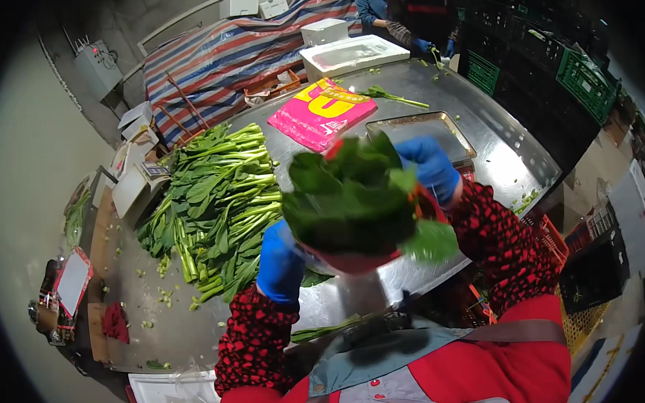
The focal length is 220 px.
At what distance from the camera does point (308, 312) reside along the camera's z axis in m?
0.532

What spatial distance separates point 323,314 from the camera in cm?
52.7

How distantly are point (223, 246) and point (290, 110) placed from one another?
2.178ft

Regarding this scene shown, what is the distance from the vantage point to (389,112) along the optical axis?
831mm

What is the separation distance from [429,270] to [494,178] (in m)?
0.420

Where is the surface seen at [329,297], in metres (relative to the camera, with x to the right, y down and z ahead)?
(0.020, 0.251, 0.545)

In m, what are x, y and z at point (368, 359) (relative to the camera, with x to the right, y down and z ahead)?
(0.060, 0.204, 0.231)

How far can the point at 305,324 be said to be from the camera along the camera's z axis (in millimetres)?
521

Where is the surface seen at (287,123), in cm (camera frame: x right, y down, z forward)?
(-14.7, -33.1, 90.1)

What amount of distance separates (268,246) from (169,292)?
2.107ft

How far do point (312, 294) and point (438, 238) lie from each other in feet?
1.568

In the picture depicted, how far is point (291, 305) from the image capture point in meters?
0.276

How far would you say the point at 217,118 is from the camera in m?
2.107

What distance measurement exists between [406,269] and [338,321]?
227mm

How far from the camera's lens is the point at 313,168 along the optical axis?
0.147 meters

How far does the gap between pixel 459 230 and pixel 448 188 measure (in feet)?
0.195

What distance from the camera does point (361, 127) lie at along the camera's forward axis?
0.817 m

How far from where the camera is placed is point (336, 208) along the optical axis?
14.0cm
